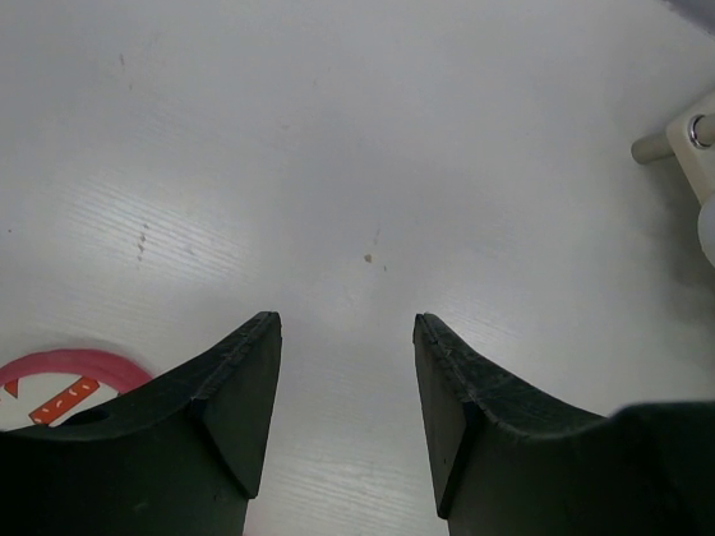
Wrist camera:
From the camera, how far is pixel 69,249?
339 millimeters
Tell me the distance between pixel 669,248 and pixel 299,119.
380 millimeters
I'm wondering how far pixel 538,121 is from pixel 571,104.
42 millimeters
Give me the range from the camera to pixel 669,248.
486 millimeters
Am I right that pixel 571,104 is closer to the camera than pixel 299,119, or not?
no
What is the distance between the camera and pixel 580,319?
453 millimeters
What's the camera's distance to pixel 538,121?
447 millimeters
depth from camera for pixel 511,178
437 millimeters
